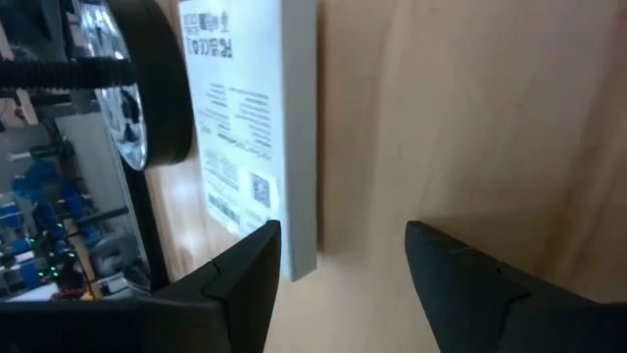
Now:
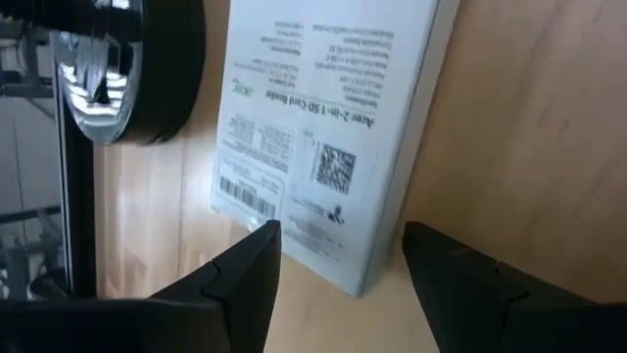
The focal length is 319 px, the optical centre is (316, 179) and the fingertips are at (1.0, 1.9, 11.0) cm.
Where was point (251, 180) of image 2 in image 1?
[223, 196]
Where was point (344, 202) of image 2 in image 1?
[270, 213]
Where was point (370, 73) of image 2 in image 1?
[263, 123]
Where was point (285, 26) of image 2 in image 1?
[215, 87]
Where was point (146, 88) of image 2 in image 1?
[153, 128]
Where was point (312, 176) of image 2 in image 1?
[251, 195]
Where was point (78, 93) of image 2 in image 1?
[116, 133]
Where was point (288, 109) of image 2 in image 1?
[230, 146]
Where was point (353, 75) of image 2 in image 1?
[255, 125]
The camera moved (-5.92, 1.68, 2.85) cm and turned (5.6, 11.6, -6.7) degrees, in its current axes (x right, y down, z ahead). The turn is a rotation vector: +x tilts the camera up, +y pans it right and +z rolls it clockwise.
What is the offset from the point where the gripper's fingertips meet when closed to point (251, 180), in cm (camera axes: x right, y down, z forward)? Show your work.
Match in image 1: (223, 196)
Lens distortion: small
With the camera's turn undone = (223, 196) rotated by (-5.6, -11.6, 6.7) degrees = (143, 214)
Parallax in x = 143 − 251 = -108 px
Pixels from centre = 143 − 316 = -173 px
Depth = (focal length × move right − pixels from centre × move ahead) / parallax = (319 × (-5.92) − (-173) × 2.85) / (-108) = (-1888.48 − (-493.05)) / (-108) = -1395.43 / (-108) = 12.9 cm
Right of the camera = (x − centre x) × depth / focal length = (251 − 316) × 12.9 / 319 = -2.6 cm
Down from the camera = (y − centre y) × depth / focal length = (180 − 179) × 12.9 / 319 = 0.0 cm
From the fingertips = (right, down, depth) − fingertips = (-2.6, 0.0, 12.9) − (1.0, 1.9, 11.0) = (-3.6, -1.9, 1.9) cm
Between the fingers? no
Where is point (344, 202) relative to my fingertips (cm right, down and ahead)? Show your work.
Match in image 1: (270, 213)
Lens distortion: small
With the camera's turn undone = (270, 213) rotated by (-5.6, -11.6, 6.7) degrees = (194, 238)
Parallax in x = 194 − 344 = -150 px
Pixels from centre = 194 − 316 = -122 px
Depth = (focal length × move right − pixels from centre × move ahead) / parallax = (319 × (-5.92) − (-122) × 2.85) / (-150) = (-1888.48 − (-347.7)) / (-150) = -1540.78 / (-150) = 10.3 cm
Right of the camera = (x − centre x) × depth / focal length = (344 − 316) × 10.3 / 319 = 0.9 cm
Down from the camera = (y − centre y) × depth / focal length = (202 − 179) × 10.3 / 319 = 0.7 cm
From the fingertips = (right, down, depth) − fingertips = (0.9, 0.7, 10.3) − (1.0, 1.9, 11.0) = (-0.1, -1.2, -0.7) cm
Between the fingers? maybe
